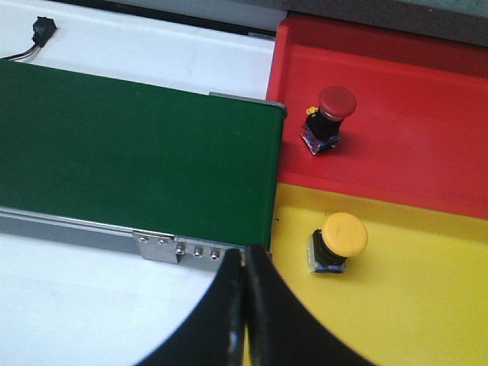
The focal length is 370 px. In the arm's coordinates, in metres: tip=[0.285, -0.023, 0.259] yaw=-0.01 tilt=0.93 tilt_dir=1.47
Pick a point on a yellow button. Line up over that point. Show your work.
Yellow button: at (342, 234)
Spot straight below the gripper: below the picture
Offset right in the picture: about 0.096 m
Offset up in the picture: about 0.088 m
Picture right, in the arm's axes = (cos(yaw), sin(yaw)) = (cos(-0.01), sin(-0.01)) = (1.000, -0.010)
Picture up, in the arm's axes = (-sin(yaw), cos(yaw)) = (0.010, 1.000)
Move = offset right * picture right + offset up * picture up = 0.096 * (1.000, -0.010) + 0.088 * (0.010, 1.000) = (0.097, 0.087) m
New position = tip + move = (0.285, -0.023) + (0.097, 0.087) = (0.382, 0.064) m
Length of the move = sqrt(0.097^2 + 0.087^2) = 0.130 m
Lined up to begin with (within 0.02 m)? 0.130 >= 0.02, so no
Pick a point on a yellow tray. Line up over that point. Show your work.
Yellow tray: at (427, 305)
Spot straight below the gripper: below the picture
Offset right in the picture: about 0.194 m
Offset up in the picture: about 0.050 m
Picture right, in the arm's axes = (cos(yaw), sin(yaw)) = (cos(-0.01), sin(-0.01)) = (1.000, -0.010)
Picture up, in the arm's axes = (-sin(yaw), cos(yaw)) = (0.010, 1.000)
Move = offset right * picture right + offset up * picture up = 0.194 * (1.000, -0.010) + 0.050 * (0.010, 1.000) = (0.195, 0.048) m
New position = tip + move = (0.285, -0.023) + (0.195, 0.048) = (0.480, 0.025) m
Length of the move = sqrt(0.195^2 + 0.048^2) = 0.201 m
Lined up to begin with (within 0.02 m)? 0.201 >= 0.02, so no
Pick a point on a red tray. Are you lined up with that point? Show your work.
Red tray: at (427, 152)
Spot straight below the gripper: below the picture
Offset right in the picture: about 0.239 m
Offset up in the picture: about 0.221 m
Picture right, in the arm's axes = (cos(yaw), sin(yaw)) = (cos(-0.01), sin(-0.01)) = (1.000, -0.010)
Picture up, in the arm's axes = (-sin(yaw), cos(yaw)) = (0.010, 1.000)
Move = offset right * picture right + offset up * picture up = 0.239 * (1.000, -0.010) + 0.221 * (0.010, 1.000) = (0.241, 0.219) m
New position = tip + move = (0.285, -0.023) + (0.241, 0.219) = (0.526, 0.196) m
Length of the move = sqrt(0.241^2 + 0.219^2) = 0.326 m
Lined up (within 0.02 m)? 0.326 >= 0.02, so no
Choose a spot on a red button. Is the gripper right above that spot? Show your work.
Red button: at (335, 104)
Spot straight below the gripper: below the picture
Offset right in the picture: about 0.106 m
Offset up in the picture: about 0.220 m
Picture right, in the arm's axes = (cos(yaw), sin(yaw)) = (cos(-0.01), sin(-0.01)) = (1.000, -0.010)
Picture up, in the arm's axes = (-sin(yaw), cos(yaw)) = (0.010, 1.000)
Move = offset right * picture right + offset up * picture up = 0.106 * (1.000, -0.010) + 0.220 * (0.010, 1.000) = (0.108, 0.219) m
New position = tip + move = (0.285, -0.023) + (0.108, 0.219) = (0.393, 0.196) m
Length of the move = sqrt(0.108^2 + 0.219^2) = 0.244 m
Lined up (within 0.02 m)? 0.244 >= 0.02, so no
